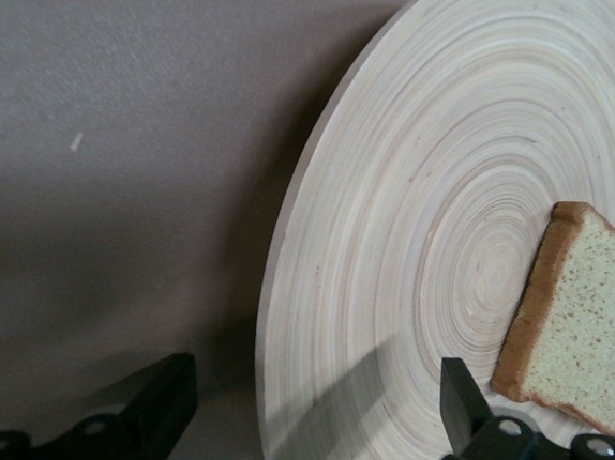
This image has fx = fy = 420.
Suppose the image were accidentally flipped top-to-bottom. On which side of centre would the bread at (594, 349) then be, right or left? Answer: right
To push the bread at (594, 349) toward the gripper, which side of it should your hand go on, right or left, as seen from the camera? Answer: right
